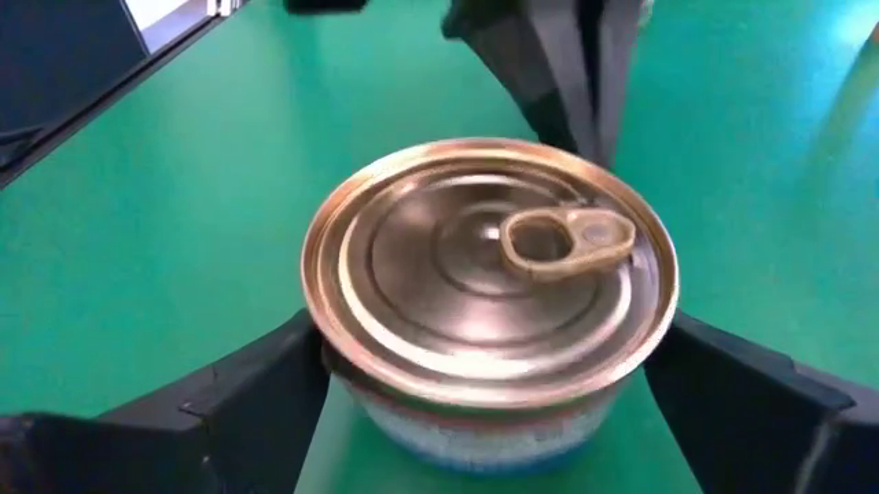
Operator: What would a ruler say the shiny pull-tab lid at (x=594, y=232) is, lengthwise? Roughly is fine. Reply in plain English.
Robot: At its longest, the shiny pull-tab lid at (x=594, y=232) measures roughly 28 mm.
Operator: Checking: how far is the shiny pull-tab lid at (x=594, y=232) from the tin at (x=489, y=260)? Roughly is fine. Reply in plain English.
Robot: A straight line from the shiny pull-tab lid at (x=594, y=232) to the tin at (x=489, y=260) would be 24 mm long.
